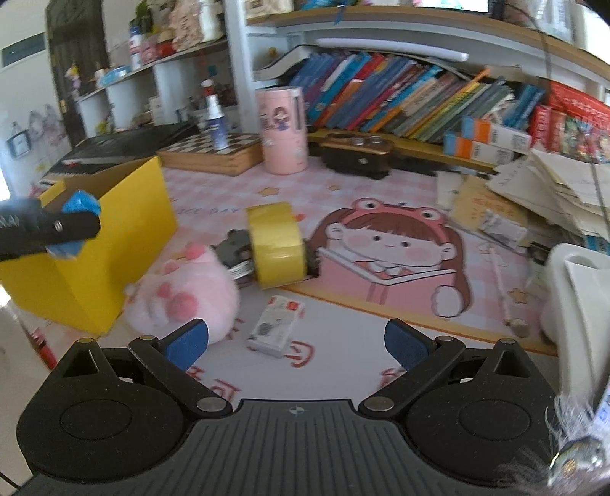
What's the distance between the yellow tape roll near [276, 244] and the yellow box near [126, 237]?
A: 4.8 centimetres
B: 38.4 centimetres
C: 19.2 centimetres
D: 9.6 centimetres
C

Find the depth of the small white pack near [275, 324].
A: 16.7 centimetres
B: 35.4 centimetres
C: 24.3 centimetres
C

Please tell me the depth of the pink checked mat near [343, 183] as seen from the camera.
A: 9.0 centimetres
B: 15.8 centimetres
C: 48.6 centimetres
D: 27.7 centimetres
C

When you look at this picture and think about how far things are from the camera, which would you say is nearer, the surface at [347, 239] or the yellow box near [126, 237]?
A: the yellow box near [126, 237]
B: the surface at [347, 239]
A

